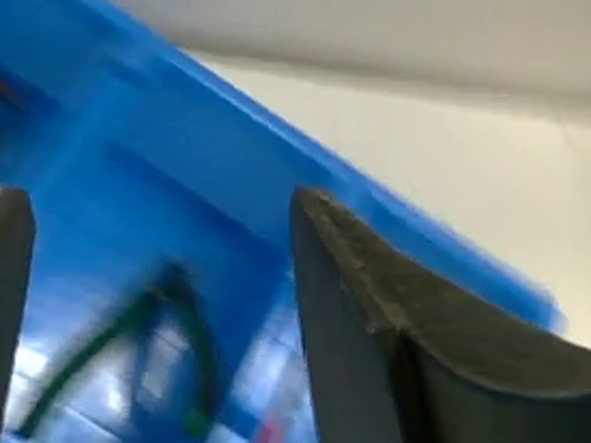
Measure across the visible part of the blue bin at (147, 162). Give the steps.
Actual span ≈ 21.8 cm
Edge pixels: (11, 389), (219, 80)
Span in the image = √((219 - 11)² + (389 - 80)²) = 372 px
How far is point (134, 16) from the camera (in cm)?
60.9
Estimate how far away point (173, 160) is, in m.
0.564
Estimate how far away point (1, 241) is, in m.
0.126
